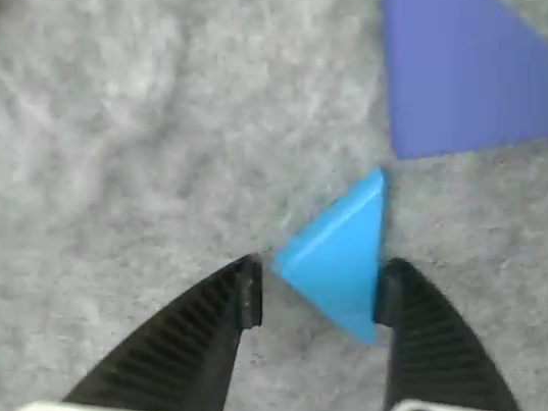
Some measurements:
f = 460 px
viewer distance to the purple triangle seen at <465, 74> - 9 cm
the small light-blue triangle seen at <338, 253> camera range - 11 cm
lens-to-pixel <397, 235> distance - 11 cm
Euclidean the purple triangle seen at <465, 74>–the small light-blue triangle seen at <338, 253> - 5 cm
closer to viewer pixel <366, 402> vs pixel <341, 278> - Pixel <341, 278>
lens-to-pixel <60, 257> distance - 11 cm
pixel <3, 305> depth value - 12 cm
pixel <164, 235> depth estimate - 11 cm
